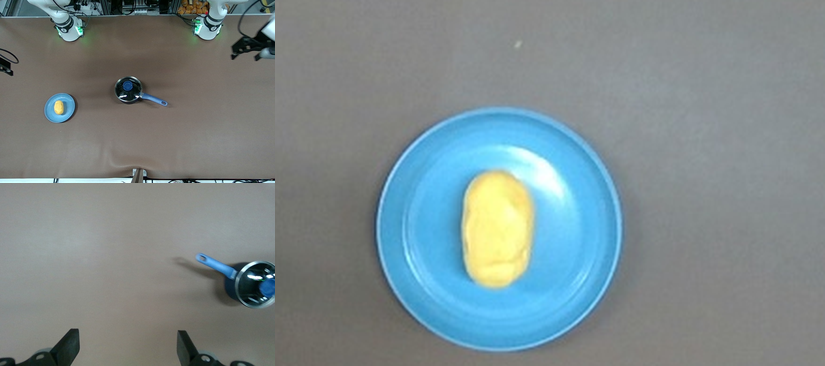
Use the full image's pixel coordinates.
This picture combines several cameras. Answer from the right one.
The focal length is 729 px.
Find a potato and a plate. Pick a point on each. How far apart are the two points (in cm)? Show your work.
Potato: at (495, 230), depth ≈ 55.3 cm
Plate: at (579, 295), depth ≈ 60.2 cm
Offset in the image plane ≈ 8.6 cm
Depth offset = 60.2 − 55.3 = 4.9 cm
Total distance = √(offset in the image plane² + depth offset²) = √(8.6² + 4.9²) = 9.9 cm
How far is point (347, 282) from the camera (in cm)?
61.7
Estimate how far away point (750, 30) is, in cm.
58.9
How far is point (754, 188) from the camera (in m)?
0.606
